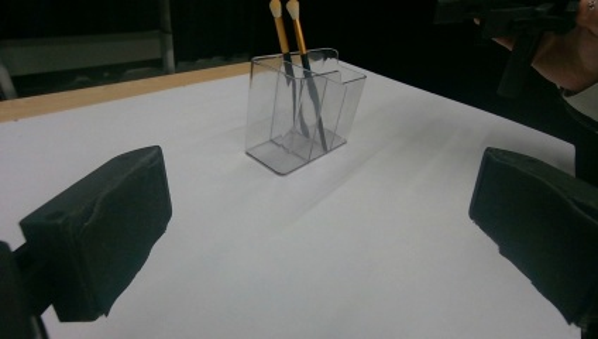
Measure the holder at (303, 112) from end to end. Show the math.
True span ≈ 13.1 cm
Endpoints: (301, 166), (310, 50)
Span in pixels = √((310 - 301)² + (166 - 50)²) = 116 px
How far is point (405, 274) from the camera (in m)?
0.234
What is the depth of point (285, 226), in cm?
25.6
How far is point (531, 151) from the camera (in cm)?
45.7
